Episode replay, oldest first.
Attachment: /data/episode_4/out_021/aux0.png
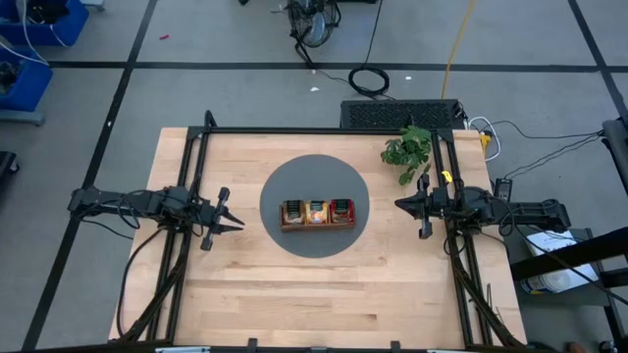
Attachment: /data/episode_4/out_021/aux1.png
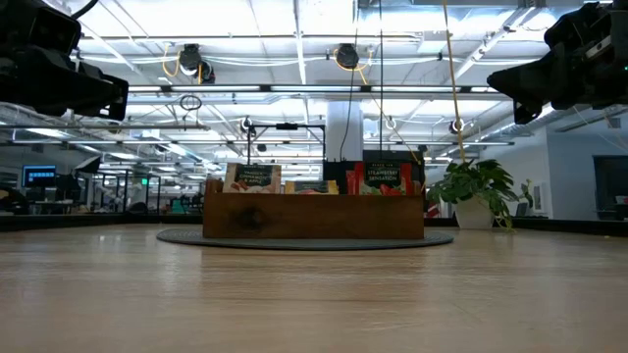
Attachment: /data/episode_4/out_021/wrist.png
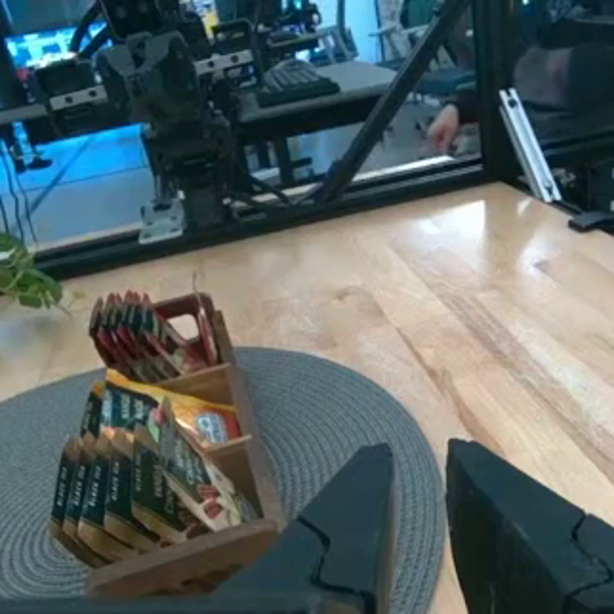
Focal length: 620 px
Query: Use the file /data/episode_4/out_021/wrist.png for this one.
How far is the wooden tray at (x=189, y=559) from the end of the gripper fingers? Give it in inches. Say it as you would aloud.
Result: Six inches
